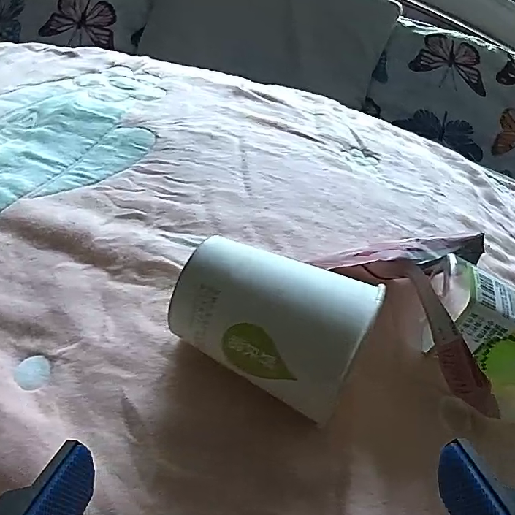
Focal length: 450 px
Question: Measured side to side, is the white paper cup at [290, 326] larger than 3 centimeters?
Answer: Yes

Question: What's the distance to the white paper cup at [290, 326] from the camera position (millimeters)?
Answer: 178 millimeters

